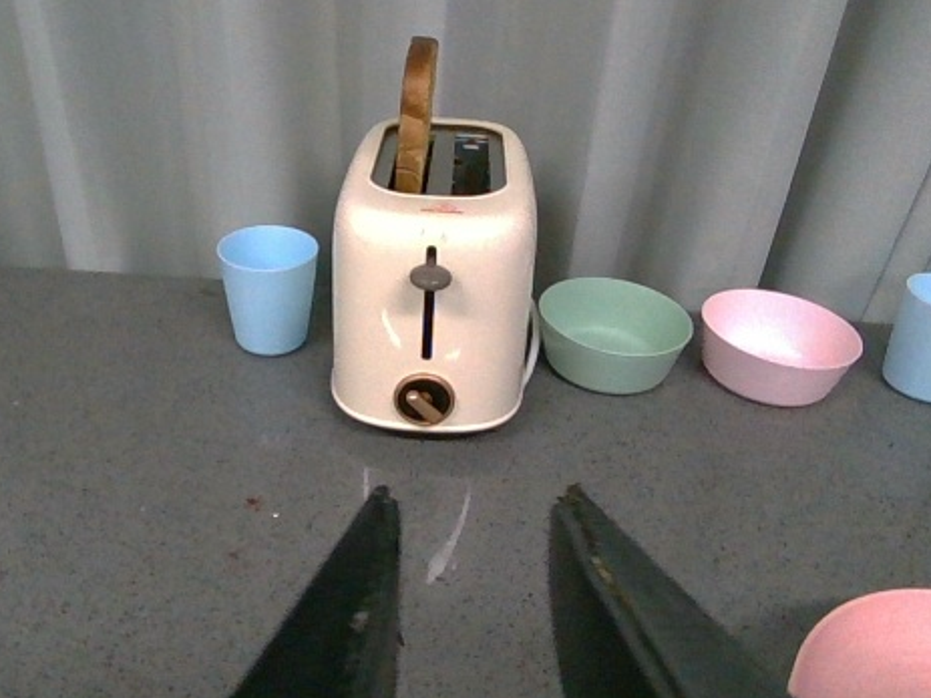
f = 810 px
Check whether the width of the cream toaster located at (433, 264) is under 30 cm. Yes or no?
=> Yes.
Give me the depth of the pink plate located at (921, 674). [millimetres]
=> Approximately 407 mm.
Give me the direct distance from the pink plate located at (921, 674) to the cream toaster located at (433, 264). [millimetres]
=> Estimated: 334 mm.
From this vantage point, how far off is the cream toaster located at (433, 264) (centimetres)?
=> Roughly 46.9 cm from the viewpoint.
